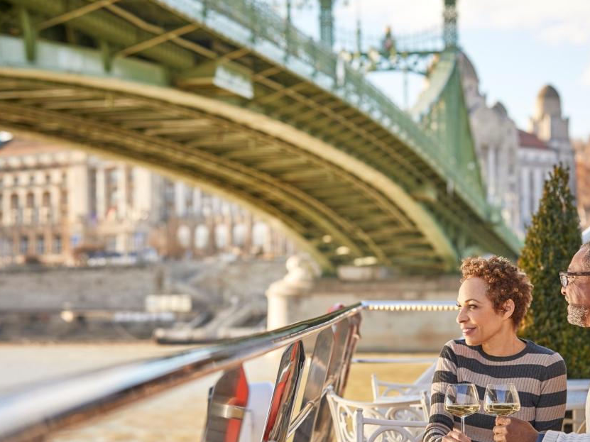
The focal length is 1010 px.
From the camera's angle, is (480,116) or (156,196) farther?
(156,196)

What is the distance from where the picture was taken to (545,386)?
2.23 meters

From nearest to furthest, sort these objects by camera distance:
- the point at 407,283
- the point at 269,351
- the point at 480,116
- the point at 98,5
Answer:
the point at 269,351 → the point at 98,5 → the point at 407,283 → the point at 480,116

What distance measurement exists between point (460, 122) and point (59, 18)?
15.4 metres

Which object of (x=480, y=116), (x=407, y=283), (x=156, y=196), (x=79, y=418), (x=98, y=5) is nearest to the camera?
(x=79, y=418)

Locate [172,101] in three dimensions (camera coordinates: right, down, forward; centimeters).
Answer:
(-173, -170, 1444)

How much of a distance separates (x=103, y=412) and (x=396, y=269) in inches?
1011

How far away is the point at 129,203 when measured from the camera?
69513mm

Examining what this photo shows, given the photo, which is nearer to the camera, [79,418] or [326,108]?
[79,418]

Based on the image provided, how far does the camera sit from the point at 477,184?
2434cm

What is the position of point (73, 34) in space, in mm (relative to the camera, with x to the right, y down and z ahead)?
(-2808, -2371, 12995)

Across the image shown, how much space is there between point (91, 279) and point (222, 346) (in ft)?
157

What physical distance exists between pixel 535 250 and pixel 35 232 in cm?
7045

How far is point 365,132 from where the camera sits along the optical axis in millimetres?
17500

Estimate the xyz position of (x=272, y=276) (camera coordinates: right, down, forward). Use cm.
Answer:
(-101, 247, 4494)

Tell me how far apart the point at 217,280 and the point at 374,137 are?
29510 mm

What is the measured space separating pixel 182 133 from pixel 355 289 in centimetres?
977

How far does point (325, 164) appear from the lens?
744 inches

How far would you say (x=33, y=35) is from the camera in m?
11.9

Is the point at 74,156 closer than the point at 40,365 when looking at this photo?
No

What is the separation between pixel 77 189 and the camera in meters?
71.4

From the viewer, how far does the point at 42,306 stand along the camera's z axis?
158 feet

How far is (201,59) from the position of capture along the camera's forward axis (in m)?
14.7
